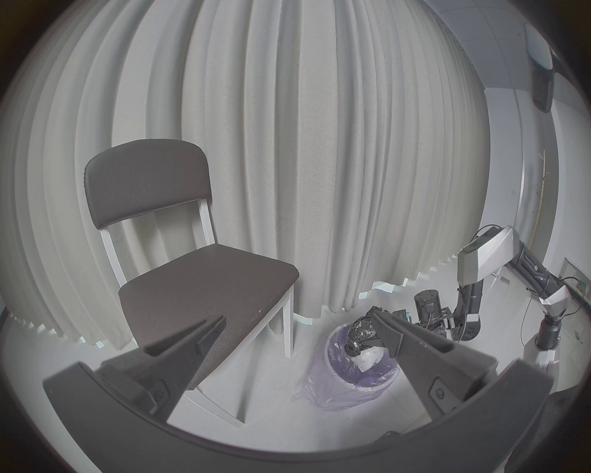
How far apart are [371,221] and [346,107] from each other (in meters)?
0.440

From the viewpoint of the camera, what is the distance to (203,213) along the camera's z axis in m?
0.541

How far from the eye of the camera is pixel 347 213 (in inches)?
23.10

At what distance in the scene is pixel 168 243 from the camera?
471 mm

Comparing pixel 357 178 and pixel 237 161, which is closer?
pixel 237 161

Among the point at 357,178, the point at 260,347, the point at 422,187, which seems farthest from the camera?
the point at 422,187

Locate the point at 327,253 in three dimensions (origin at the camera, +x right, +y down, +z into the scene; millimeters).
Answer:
(124, 62, 593)

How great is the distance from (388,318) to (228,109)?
586 millimetres

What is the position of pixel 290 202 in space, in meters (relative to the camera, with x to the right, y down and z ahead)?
(-0.013, -0.117, 0.529)

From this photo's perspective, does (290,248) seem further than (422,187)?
No

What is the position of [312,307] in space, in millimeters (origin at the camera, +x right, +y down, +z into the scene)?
(86, 327, 705)

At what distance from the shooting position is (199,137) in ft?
1.433

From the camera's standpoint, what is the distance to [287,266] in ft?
1.416

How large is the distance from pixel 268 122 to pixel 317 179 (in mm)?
239

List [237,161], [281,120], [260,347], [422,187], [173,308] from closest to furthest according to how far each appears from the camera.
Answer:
[173,308] < [281,120] < [237,161] < [260,347] < [422,187]

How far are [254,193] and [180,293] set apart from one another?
364 mm

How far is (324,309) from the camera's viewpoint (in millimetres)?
827

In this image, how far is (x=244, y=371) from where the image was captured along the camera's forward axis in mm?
492

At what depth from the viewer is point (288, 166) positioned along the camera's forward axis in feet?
1.574

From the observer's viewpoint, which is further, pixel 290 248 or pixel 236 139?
pixel 290 248

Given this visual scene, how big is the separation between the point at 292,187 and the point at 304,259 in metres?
0.285

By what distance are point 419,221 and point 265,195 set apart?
2.811 feet

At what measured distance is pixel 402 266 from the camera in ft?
2.893
